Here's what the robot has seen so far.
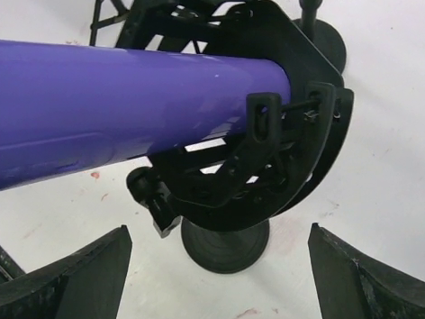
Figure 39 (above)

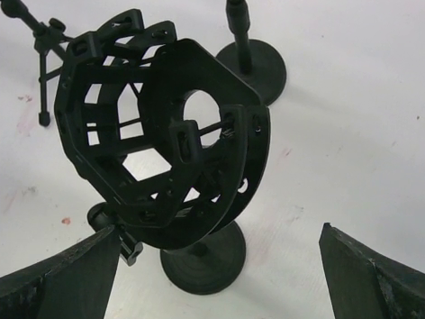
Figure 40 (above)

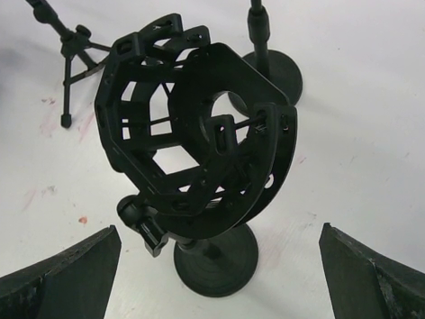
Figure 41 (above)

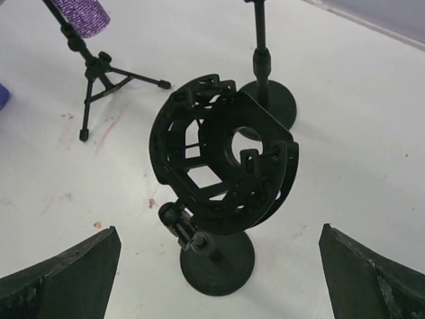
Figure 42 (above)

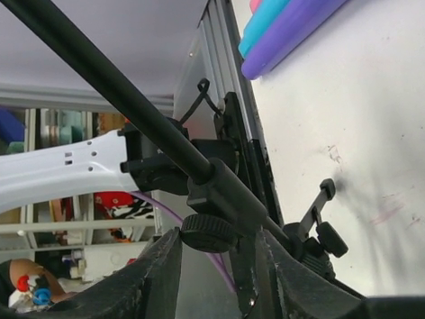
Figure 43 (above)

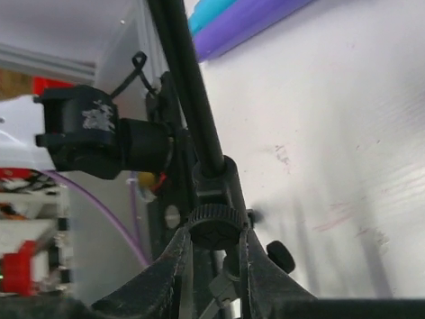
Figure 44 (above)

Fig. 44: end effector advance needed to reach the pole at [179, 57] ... 0.6 inches
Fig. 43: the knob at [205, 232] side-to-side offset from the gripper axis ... Left 0.2 inches
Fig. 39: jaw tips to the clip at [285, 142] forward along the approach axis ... 0.4 inches
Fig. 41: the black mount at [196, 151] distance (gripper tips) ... 3.0 inches
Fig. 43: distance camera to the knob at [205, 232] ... 5.4 inches
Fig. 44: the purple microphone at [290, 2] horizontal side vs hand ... Right
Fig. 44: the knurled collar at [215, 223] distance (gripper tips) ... 0.6 inches
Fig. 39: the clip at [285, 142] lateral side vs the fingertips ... Right
